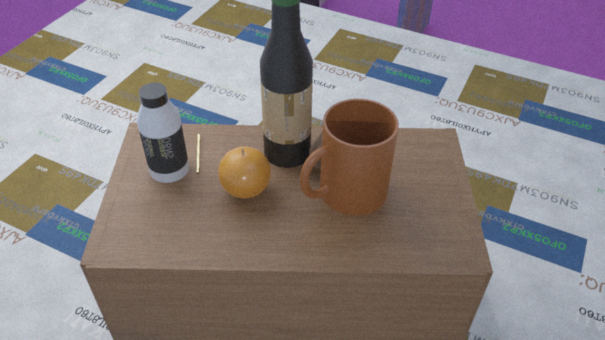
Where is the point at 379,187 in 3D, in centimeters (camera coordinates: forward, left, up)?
(64.6, -8.6, -2.0)

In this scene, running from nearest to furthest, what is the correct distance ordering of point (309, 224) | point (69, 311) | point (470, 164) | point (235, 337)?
point (309, 224), point (235, 337), point (69, 311), point (470, 164)

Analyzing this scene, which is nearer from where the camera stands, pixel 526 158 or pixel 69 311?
pixel 69 311

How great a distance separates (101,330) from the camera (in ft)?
2.882

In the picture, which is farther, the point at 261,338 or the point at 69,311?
the point at 69,311

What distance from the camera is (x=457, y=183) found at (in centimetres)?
70.6

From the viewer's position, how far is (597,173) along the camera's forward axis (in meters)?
1.127

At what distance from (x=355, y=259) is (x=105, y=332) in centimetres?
46.0

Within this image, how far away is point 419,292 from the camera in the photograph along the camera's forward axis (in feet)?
2.088

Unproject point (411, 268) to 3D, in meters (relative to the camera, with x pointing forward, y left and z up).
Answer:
(0.617, -0.116, -0.105)

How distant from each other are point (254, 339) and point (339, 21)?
101.4 centimetres

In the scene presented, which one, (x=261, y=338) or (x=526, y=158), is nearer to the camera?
(x=261, y=338)

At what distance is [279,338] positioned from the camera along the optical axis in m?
0.713

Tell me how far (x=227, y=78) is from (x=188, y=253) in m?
0.770

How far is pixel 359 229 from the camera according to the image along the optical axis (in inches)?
25.75

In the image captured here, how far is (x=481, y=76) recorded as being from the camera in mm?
1350

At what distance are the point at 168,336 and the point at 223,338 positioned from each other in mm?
68

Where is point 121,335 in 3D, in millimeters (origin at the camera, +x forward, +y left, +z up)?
(714, 223, -205)

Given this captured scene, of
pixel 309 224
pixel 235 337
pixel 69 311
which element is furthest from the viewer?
pixel 69 311

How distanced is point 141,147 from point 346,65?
73.8 centimetres

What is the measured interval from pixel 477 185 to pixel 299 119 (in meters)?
0.553

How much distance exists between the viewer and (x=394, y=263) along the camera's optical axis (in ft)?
2.038

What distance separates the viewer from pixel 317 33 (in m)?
1.475
